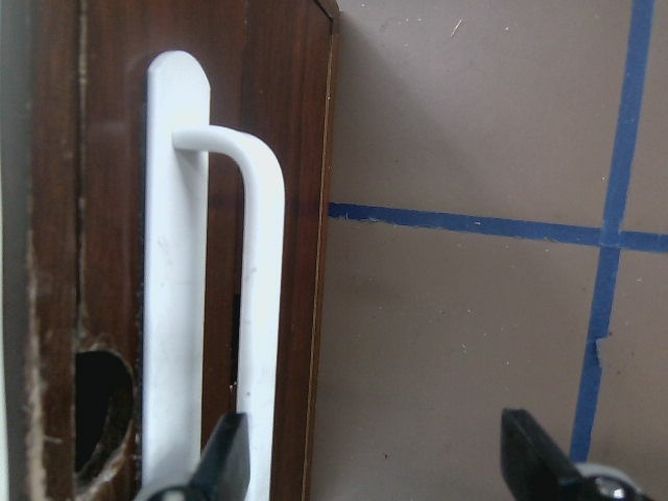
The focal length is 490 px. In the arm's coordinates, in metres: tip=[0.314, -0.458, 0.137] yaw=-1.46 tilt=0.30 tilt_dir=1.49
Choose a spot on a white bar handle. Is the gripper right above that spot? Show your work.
White bar handle: at (261, 292)
Where the gripper would land: (425, 336)
Offset right in the picture ~ -0.025 m
Offset up in the picture ~ 0.047 m
Picture right, in the arm's axes = (cos(yaw), sin(yaw)) = (cos(-1.46), sin(-1.46)) = (0.111, -0.994)
Picture up, in the arm's axes = (-sin(yaw), cos(yaw)) = (0.994, 0.111)
Move = offset right * picture right + offset up * picture up = -0.025 * (0.111, -0.994) + 0.047 * (0.994, 0.111) = (0.044, 0.030) m
Goal = tip + move = (0.314, -0.458) + (0.044, 0.030) = (0.358, -0.428) m
Length of the move = sqrt(0.044**2 + 0.030**2) = 0.053 m
Lined up (within 0.02 m)? 0.053 >= 0.02, so no
